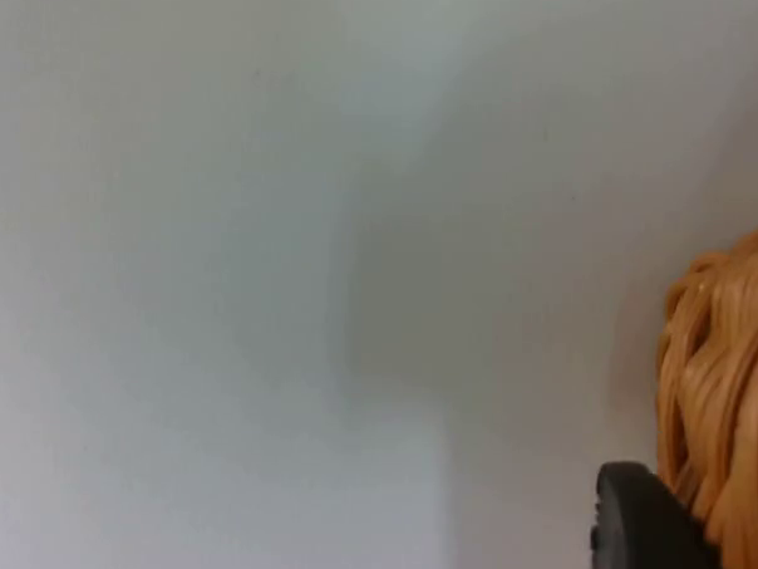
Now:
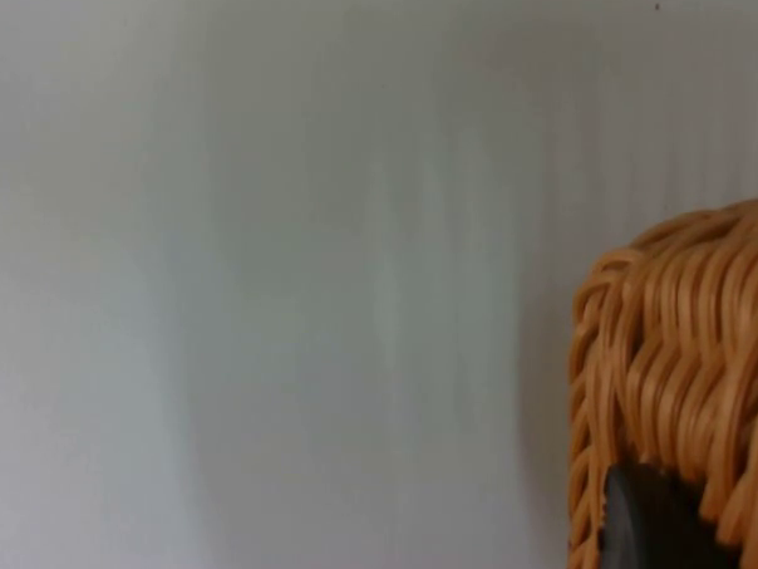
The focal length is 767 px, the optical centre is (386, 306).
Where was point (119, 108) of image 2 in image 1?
[243, 185]
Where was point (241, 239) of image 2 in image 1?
[354, 360]
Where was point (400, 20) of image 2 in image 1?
[611, 130]
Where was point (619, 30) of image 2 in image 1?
out of view
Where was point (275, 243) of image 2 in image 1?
[395, 372]
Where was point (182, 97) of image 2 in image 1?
[319, 183]
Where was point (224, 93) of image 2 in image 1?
[370, 186]
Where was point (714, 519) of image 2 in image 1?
on the gripper
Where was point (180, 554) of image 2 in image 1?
out of view
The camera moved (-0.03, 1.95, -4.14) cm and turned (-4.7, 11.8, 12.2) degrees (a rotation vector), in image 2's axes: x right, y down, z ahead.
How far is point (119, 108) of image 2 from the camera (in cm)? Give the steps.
In image 1: (243, 185)
Lens distortion: small
Without the rotation = (243, 185) rotated by (4.7, -11.8, -12.2) degrees = (36, 163)
Shift in x = 36 - 119 = -83 px
Pixels from centre = 36 - 386 = -350 px
Depth = (focal length * move right - pixels from centre * move ahead) / shift = (767 * (-0.03) - (-350) * (-4.14)) / (-83) = (-23.01 - 1449) / (-83) = -1472.01 / (-83) = 17.7 cm
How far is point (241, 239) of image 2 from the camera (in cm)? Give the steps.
In image 1: (354, 360)
Lens distortion: small
Without the rotation = (354, 360) rotated by (4.7, -11.8, -12.2) degrees = (199, 321)
Shift in y = 321 - 239 = 82 px
Pixels from centre = 321 - 306 = 15 px
Depth = (focal length * move down - pixels from centre * move ahead) / shift = (767 * 1.95 - 15 * (-4.14)) / 82 = (1495.65 - (-62.1)) / 82 = 1557.75 / 82 = 19.0 cm
